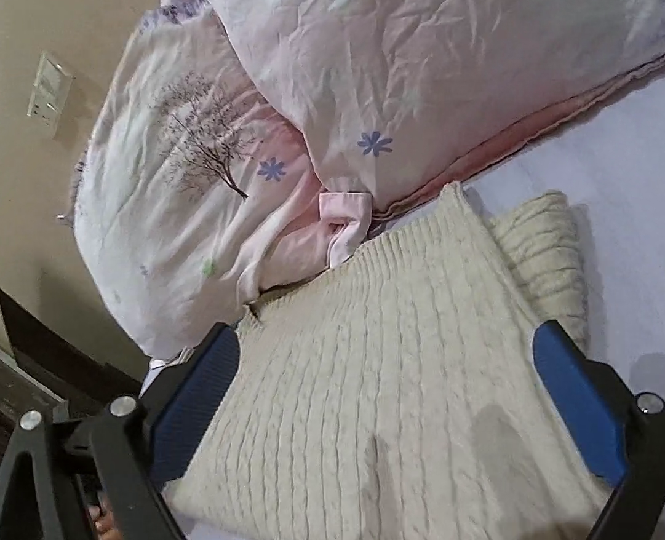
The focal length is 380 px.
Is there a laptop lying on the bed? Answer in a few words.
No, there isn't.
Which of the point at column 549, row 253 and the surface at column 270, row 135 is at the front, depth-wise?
the point at column 549, row 253
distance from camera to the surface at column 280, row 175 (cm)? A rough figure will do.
35 centimeters
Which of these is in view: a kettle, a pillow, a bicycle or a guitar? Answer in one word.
Pillow
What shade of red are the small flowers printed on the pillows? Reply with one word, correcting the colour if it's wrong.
Blue
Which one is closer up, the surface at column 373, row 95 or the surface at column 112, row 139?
the surface at column 373, row 95
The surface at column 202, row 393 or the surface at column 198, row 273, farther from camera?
the surface at column 198, row 273
